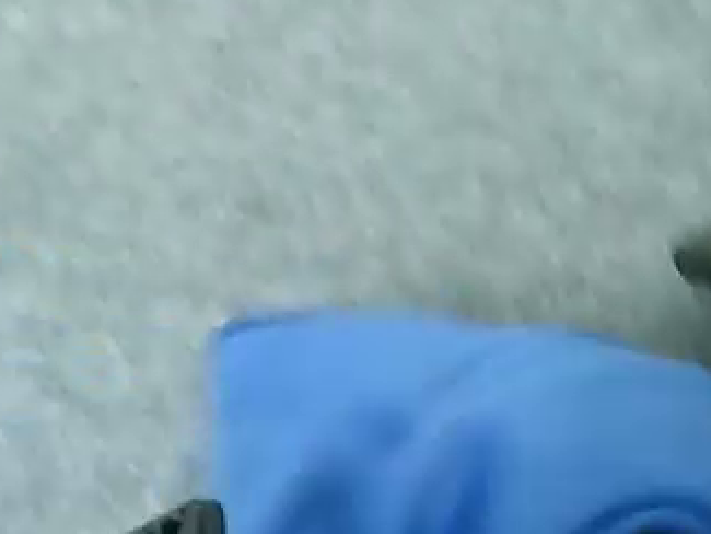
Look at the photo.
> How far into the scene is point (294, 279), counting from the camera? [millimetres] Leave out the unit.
330
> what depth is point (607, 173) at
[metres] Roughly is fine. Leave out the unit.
0.34
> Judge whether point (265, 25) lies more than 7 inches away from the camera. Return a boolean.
True
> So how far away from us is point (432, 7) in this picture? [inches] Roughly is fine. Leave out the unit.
15
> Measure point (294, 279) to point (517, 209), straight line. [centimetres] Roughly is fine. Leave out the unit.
8
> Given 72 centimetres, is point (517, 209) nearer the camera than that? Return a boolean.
True
